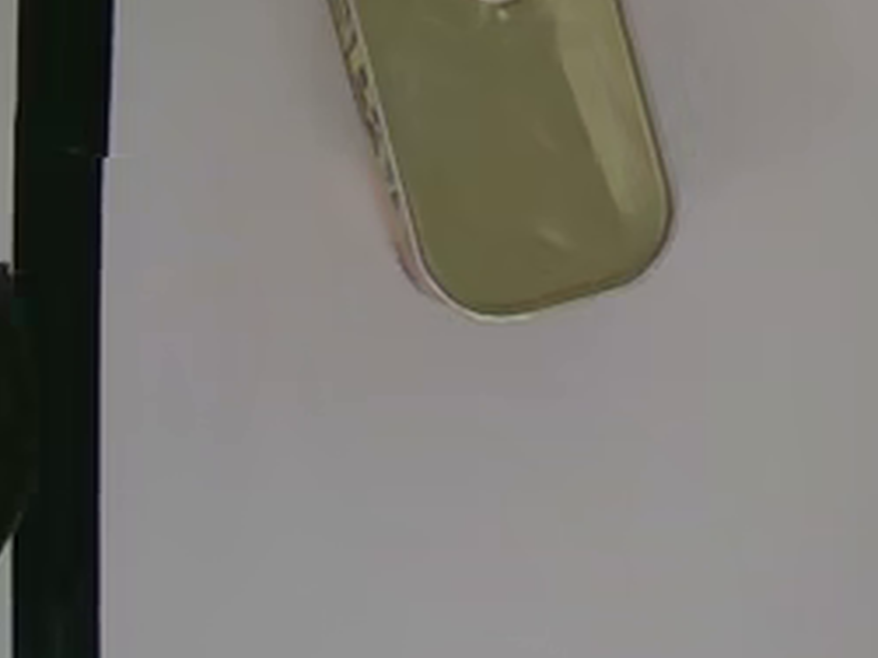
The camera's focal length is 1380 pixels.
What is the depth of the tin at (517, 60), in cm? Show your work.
True size ≈ 5.8 cm
Edges: (357, 103), (628, 31)
Apparent size = √((628 − 357)² + (103 − 31)²) = 280 px
Depth = focal length × true size / apparent size = 1380 × 5.8 / 280 = 28.6 cm
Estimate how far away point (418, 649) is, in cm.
31.8
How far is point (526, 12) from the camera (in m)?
0.283
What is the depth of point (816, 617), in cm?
34.4
